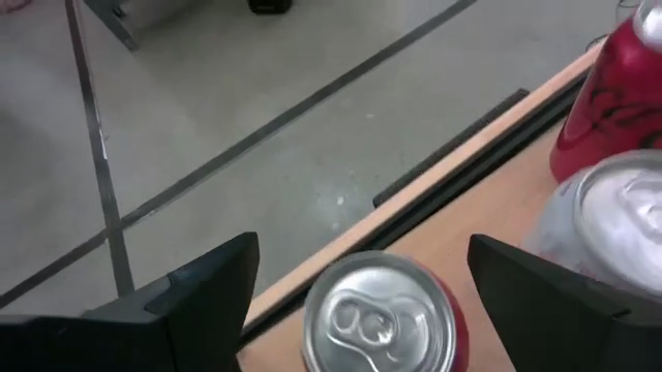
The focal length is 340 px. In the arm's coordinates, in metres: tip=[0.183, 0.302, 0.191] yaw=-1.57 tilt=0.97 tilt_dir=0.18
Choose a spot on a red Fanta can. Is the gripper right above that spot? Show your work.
Red Fanta can: pixel (612, 125)
Spot straight below the gripper: (372, 264)
Error right in the picture ≈ 0.130 m
Error up in the picture ≈ 0.085 m
Picture right, in the arm's axes = (cos(yaw), sin(yaw)) = (cos(-1.57), sin(-1.57)) = (0.001, -1.000)
Picture up, in the arm's axes = (-sin(yaw), cos(yaw)) = (1.000, 0.001)
Move = error right × picture right + error up × picture up = 0.130 × (0.001, -1.000) + 0.085 × (1.000, 0.001) = (0.085, -0.130) m
New position = tip + move = (0.183, 0.302) + (0.085, -0.130) = (0.268, 0.172) m
Distance to move = √(0.085² + (-0.130)²) = 0.155 m
Lined up (within 0.02 m)? 0.155 ≥ 0.02, so no
